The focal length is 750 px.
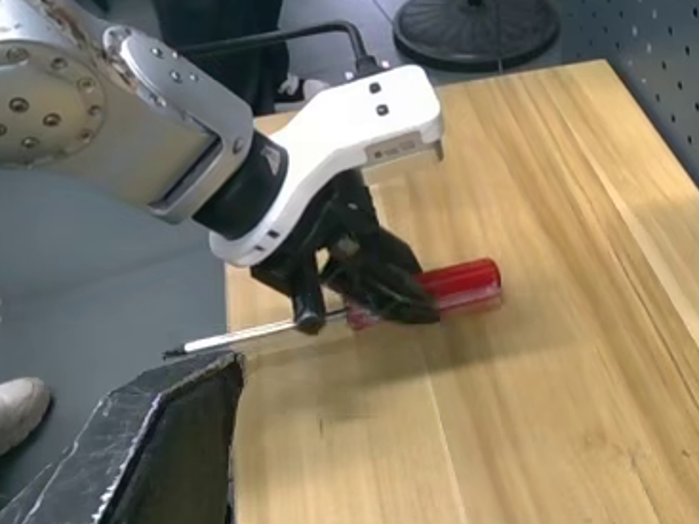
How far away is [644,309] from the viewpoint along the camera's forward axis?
388 millimetres

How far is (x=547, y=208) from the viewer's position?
456mm

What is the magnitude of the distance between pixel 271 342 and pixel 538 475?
0.155m

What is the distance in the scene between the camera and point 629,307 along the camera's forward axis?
39.1 cm

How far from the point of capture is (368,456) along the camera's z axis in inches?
13.62

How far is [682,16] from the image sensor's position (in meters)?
0.444

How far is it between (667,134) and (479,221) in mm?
150

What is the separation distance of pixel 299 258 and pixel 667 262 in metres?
0.212

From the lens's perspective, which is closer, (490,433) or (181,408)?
(181,408)

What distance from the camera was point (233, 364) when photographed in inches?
4.03

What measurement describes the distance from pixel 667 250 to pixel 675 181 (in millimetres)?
65

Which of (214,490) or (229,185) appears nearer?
(214,490)

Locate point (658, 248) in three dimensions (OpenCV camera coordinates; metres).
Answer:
(0.177, -0.008, 0.419)

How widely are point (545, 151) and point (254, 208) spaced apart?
244 mm

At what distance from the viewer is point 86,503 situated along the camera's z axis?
6.6cm

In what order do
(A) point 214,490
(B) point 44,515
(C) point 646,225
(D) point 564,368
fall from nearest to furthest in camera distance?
(B) point 44,515, (A) point 214,490, (D) point 564,368, (C) point 646,225

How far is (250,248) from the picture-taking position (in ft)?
1.090

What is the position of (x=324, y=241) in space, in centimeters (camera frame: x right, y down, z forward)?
(-1.0, -0.9, 34.2)

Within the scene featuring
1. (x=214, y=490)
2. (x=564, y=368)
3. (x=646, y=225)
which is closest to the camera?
(x=214, y=490)

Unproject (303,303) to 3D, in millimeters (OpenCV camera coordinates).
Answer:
(-20, 19, 350)

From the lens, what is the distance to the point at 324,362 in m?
0.389

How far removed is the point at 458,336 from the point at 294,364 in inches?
3.37

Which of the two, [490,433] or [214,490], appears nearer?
[214,490]
